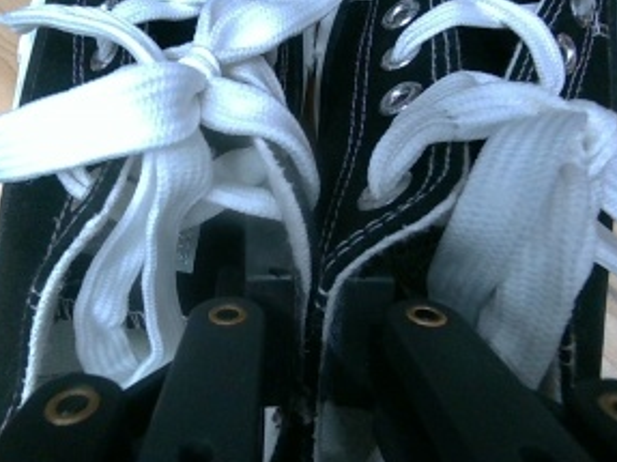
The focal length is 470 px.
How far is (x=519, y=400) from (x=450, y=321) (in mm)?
17

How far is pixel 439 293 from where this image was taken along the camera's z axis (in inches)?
3.58

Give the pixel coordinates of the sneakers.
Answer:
[314, 231]

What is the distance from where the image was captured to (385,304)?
8.2 centimetres

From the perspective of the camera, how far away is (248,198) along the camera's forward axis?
0.092 meters

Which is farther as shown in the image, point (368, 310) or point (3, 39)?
point (3, 39)

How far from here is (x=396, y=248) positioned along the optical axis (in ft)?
0.289

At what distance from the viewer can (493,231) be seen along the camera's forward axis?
0.278 ft

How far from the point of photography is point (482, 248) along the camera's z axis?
0.086 m

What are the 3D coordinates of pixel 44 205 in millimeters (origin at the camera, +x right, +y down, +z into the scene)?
(-56, -5, 93)

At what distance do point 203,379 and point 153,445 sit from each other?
0.037 ft

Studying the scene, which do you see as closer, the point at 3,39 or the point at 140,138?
the point at 140,138

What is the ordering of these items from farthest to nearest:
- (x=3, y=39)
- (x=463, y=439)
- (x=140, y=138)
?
(x=3, y=39) > (x=140, y=138) > (x=463, y=439)

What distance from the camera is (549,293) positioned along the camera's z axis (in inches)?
3.20

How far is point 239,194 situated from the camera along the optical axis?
9.2 centimetres

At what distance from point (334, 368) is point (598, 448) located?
38mm

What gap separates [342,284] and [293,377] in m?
0.019

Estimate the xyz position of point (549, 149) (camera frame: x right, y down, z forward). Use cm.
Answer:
(4.0, -1.4, 8.2)
